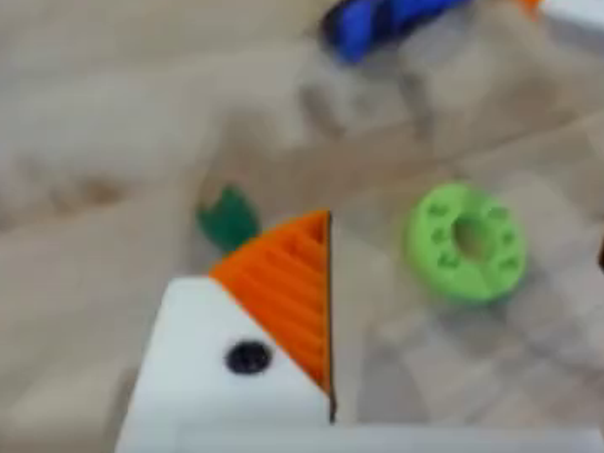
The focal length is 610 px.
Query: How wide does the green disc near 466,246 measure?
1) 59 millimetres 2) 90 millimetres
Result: 2
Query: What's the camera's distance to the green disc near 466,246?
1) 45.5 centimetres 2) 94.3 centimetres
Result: 1
